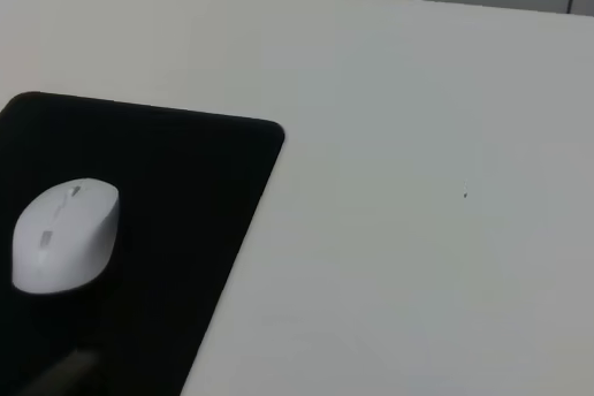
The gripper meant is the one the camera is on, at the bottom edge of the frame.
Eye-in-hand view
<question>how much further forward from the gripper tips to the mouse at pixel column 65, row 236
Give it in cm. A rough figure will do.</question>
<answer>~30 cm</answer>
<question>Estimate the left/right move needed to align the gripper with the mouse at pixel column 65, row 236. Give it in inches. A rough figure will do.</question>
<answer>7 in left</answer>
